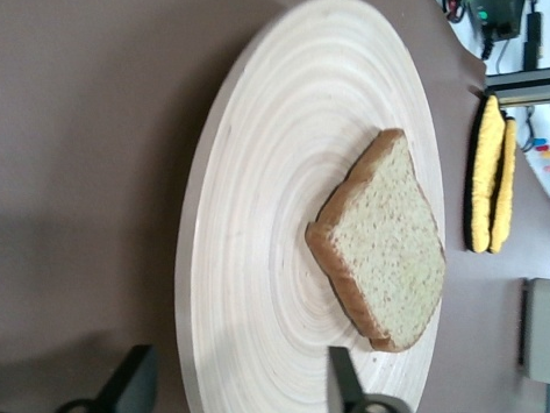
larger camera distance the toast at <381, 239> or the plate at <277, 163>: the toast
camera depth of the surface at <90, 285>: 17.4 cm
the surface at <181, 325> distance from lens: 16.0 cm
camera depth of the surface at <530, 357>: 108.0 cm
